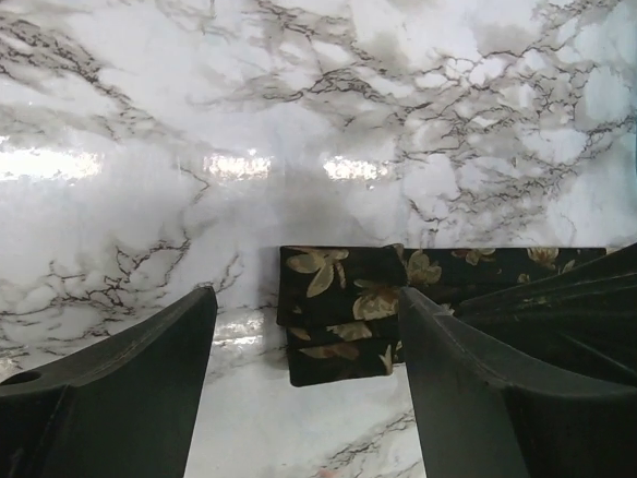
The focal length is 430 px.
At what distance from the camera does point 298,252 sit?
193mm

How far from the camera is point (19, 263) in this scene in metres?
0.165

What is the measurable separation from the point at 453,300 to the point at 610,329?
0.439ft

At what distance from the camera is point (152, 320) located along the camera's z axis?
111 mm

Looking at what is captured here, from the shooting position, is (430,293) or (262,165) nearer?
(262,165)

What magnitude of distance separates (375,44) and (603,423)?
0.742 feet

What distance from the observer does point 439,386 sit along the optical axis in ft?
0.321

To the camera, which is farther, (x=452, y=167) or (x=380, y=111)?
(x=452, y=167)

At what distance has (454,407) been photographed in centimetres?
8.7

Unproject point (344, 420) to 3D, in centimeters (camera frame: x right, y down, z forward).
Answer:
(1.5, 10.3, 24.0)

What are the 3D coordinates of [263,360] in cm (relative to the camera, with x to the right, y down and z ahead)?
(-2.8, 6.1, 21.5)

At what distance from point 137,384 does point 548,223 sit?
1.005 ft

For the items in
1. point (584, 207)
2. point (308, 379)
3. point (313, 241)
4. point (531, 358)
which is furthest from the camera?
point (584, 207)

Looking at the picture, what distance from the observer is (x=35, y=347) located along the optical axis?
16.9 centimetres

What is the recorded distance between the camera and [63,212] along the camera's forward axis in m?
0.171

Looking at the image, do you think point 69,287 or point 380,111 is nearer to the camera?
point 69,287

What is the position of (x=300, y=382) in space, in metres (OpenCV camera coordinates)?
(-0.009, 0.068, 0.202)

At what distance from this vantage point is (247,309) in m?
0.209

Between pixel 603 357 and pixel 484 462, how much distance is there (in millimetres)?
101

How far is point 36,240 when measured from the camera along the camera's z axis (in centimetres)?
16.7

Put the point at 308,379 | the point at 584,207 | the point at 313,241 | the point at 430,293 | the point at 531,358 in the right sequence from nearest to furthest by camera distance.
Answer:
the point at 531,358
the point at 308,379
the point at 313,241
the point at 430,293
the point at 584,207

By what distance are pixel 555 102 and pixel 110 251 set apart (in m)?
0.306

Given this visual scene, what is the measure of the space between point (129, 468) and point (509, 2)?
32.3cm
